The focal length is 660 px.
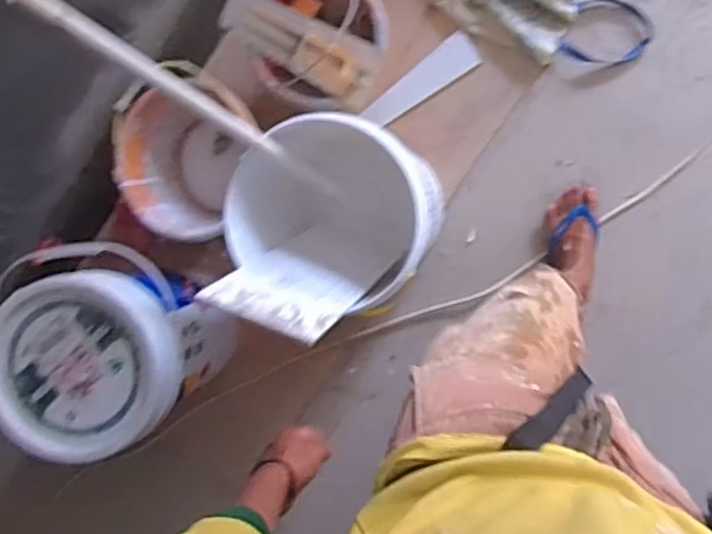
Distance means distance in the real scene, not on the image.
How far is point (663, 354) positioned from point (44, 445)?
3.777 ft

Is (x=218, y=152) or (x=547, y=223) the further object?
(x=218, y=152)

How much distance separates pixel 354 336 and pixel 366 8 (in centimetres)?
62.1

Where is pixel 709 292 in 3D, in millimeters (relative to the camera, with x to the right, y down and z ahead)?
(716, 53, 1245)

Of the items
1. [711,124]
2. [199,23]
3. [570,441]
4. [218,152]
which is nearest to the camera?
[570,441]

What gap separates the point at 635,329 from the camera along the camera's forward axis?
130.4 cm

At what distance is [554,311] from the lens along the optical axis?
75.8cm

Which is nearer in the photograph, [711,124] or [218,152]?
[711,124]

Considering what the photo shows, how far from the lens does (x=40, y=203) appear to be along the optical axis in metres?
1.331

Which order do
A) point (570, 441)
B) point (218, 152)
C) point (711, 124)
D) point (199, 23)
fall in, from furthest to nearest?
point (218, 152)
point (199, 23)
point (711, 124)
point (570, 441)

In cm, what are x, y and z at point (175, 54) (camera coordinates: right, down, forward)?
(-32.8, -40.4, 131.5)

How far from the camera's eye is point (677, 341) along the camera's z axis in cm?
127.9

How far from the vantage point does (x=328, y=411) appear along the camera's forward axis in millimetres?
1429

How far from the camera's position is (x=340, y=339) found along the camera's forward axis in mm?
1420

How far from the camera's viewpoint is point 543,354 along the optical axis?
657 millimetres

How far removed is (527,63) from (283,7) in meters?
0.464

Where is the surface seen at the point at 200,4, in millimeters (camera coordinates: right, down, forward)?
(-276, -487, 1272)

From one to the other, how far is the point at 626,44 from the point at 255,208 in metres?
0.760

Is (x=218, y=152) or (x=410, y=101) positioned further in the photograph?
(x=218, y=152)

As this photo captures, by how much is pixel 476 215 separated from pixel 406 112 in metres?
0.251

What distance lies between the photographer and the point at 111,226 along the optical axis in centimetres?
153.0

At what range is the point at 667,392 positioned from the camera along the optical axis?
1296 millimetres

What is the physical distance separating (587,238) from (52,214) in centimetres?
102.7
